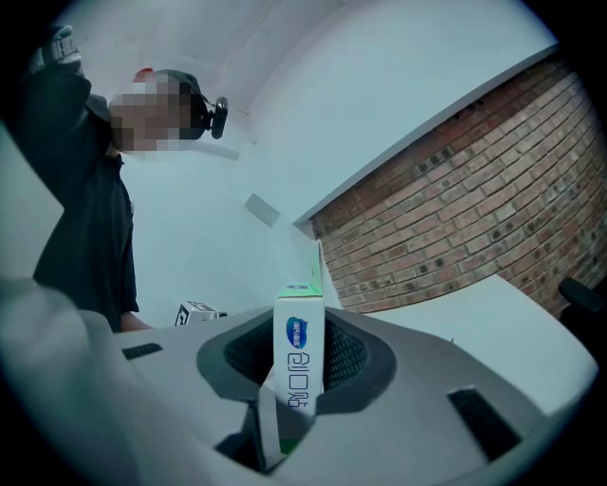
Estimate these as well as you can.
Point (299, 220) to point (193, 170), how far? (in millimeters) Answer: 809 millimeters.
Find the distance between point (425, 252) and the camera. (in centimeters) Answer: 52.9 centimeters.
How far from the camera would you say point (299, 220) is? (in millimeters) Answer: 905 millimeters.
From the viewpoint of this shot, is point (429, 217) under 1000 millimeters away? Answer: Yes.
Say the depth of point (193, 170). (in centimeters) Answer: 77.9 centimeters.
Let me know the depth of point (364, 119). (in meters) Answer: 0.545 meters.
